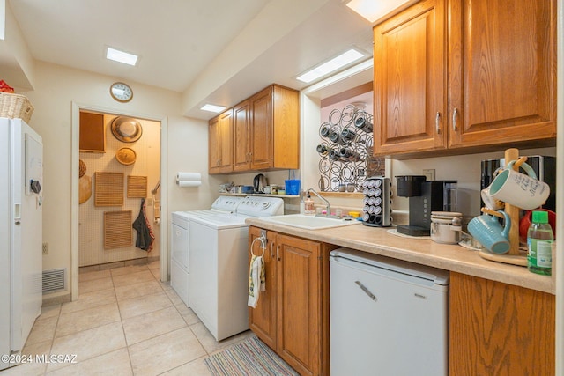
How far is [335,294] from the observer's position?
1321mm

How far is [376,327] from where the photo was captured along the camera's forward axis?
1105 millimetres

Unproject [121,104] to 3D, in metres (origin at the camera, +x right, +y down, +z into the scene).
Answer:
(-1.96, -1.02, 2.99)

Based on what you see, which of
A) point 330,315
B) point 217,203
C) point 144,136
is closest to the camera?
point 330,315

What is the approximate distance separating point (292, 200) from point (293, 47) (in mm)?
1425

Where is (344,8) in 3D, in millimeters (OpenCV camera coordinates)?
(344, -996, 1357)

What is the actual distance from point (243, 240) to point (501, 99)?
1.80m

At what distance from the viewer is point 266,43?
177 centimetres

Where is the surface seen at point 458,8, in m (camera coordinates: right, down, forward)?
(0.83, -0.84, 1.15)

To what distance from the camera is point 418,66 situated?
131 centimetres

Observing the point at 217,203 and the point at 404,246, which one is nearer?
the point at 404,246

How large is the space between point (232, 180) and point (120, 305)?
2007 mm

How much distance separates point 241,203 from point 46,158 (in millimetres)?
2091

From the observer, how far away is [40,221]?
88.8 inches

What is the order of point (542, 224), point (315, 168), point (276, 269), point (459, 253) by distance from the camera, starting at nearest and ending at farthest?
point (542, 224) → point (459, 253) → point (276, 269) → point (315, 168)

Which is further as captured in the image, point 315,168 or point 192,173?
point 192,173

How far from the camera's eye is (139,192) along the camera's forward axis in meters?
3.98

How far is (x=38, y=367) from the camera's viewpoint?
1.66m

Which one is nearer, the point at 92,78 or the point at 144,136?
the point at 92,78

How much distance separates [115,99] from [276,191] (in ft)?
7.40

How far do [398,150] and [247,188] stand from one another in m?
2.00

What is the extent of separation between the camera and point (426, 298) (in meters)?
0.94

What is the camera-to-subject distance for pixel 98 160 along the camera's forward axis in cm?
370
